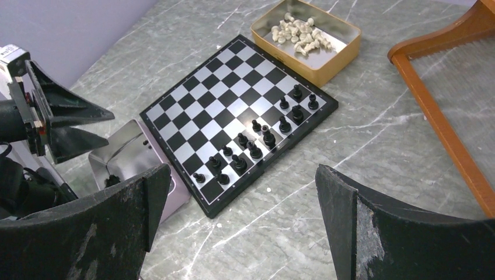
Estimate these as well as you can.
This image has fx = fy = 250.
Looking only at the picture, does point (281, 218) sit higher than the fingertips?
No.
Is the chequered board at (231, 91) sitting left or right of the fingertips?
I'm going with left.
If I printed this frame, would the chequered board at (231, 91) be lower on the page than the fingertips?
No.
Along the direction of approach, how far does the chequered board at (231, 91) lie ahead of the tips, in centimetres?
Something like 30.4 cm.
